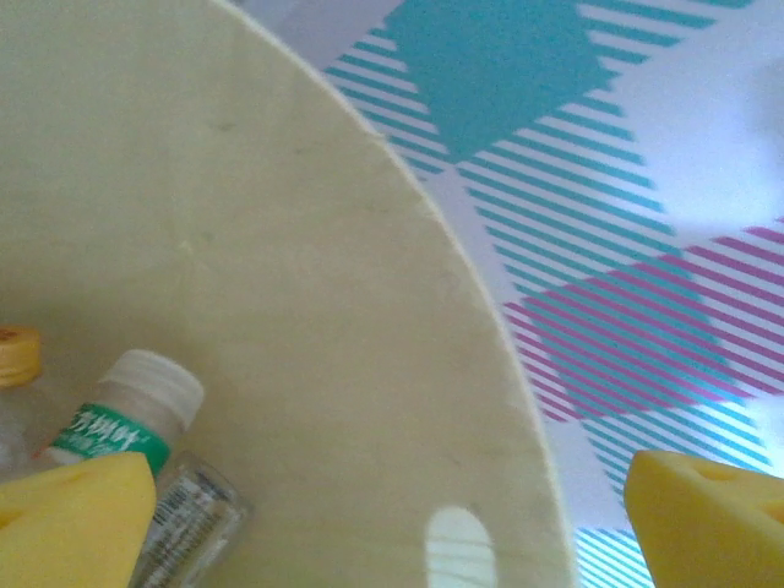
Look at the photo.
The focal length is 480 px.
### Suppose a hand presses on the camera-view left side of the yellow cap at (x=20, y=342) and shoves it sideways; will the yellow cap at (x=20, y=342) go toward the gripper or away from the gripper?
toward the gripper

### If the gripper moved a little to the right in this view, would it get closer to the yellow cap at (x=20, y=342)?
no

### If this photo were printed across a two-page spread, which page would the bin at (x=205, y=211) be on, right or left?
left

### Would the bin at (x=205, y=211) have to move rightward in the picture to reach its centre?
yes

